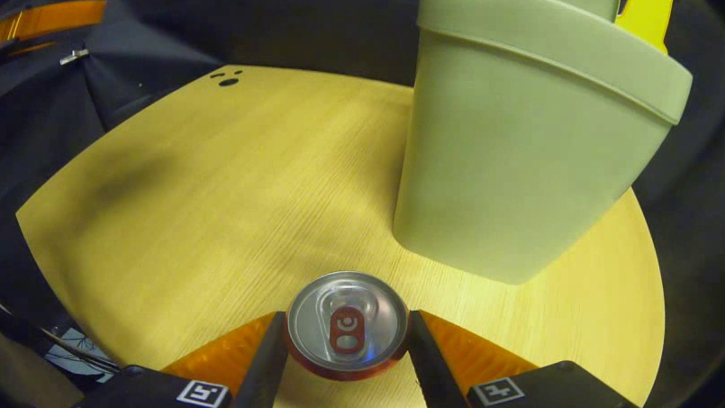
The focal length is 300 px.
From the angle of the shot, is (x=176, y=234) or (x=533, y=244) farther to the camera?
(x=176, y=234)

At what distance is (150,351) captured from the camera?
0.182m

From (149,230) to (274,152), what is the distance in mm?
217

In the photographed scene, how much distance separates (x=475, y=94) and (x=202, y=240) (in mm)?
305

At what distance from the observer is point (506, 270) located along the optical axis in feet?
0.789

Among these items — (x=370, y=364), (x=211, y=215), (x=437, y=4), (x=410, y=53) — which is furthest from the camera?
(x=410, y=53)

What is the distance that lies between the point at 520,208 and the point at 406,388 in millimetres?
177

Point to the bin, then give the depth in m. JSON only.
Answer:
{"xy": [525, 135], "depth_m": 0.149}

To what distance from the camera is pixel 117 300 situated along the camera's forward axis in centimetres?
21.2

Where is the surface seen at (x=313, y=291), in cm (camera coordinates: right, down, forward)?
(-2.0, 4.3, 11.8)

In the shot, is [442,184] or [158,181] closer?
[442,184]

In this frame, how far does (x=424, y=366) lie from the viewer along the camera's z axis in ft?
0.307

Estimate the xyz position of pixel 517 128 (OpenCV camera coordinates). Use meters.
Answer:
(0.093, -0.050, 0.149)

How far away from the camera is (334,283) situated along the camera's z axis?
0.119 meters

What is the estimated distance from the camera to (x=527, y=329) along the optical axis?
21.8cm

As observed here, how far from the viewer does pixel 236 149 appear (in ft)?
1.338

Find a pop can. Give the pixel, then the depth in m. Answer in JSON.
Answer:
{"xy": [348, 324], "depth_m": 0.106}

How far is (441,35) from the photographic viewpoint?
0.434ft

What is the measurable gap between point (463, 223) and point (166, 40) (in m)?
0.942
